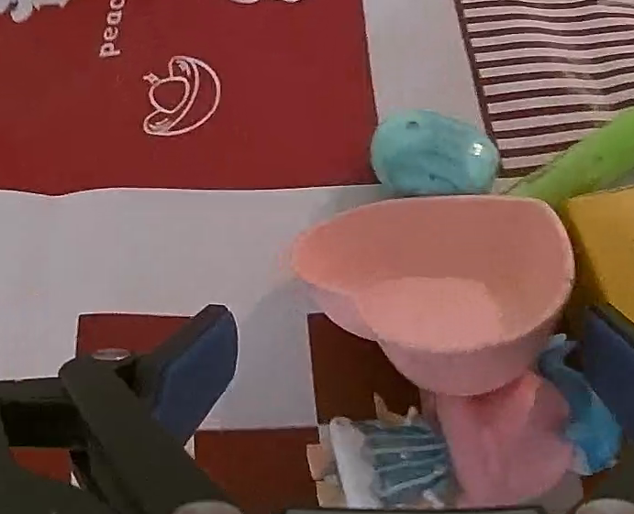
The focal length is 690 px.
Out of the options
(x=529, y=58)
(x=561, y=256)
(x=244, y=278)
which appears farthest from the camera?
(x=529, y=58)

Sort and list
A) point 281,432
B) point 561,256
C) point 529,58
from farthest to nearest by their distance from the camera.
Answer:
point 529,58 → point 281,432 → point 561,256

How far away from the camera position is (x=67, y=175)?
0.706ft

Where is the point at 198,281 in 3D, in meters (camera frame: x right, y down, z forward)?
(-0.034, 0.008, 0.199)

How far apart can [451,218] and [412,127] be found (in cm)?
5.6

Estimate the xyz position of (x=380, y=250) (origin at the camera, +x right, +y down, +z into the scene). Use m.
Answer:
(0.014, -0.001, 0.156)

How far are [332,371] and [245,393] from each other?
2.5 centimetres

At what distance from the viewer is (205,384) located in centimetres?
12.3

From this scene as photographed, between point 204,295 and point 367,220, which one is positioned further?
point 204,295

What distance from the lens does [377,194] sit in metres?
0.215

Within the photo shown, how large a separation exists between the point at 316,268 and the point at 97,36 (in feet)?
0.491

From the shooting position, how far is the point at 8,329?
7.44 inches

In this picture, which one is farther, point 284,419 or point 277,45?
point 277,45

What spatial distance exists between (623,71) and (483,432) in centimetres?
16.0

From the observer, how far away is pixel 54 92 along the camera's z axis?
232 mm

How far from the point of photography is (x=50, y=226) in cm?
20.6

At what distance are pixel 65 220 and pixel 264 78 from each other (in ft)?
0.280

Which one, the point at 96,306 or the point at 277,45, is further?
the point at 277,45

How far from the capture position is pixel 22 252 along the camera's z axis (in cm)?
20.2

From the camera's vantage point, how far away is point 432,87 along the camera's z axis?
236 millimetres

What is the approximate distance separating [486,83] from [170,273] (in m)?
0.129

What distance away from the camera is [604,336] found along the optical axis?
126mm

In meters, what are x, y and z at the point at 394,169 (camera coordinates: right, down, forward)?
(0.023, -0.026, 0.204)
